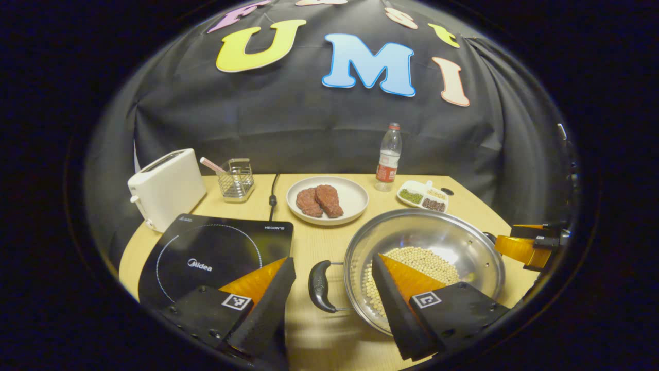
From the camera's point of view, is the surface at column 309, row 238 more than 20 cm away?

yes

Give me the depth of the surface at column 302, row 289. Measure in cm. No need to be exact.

22

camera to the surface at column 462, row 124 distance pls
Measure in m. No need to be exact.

0.56

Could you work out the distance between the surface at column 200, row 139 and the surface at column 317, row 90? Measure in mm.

500

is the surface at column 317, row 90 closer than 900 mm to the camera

yes

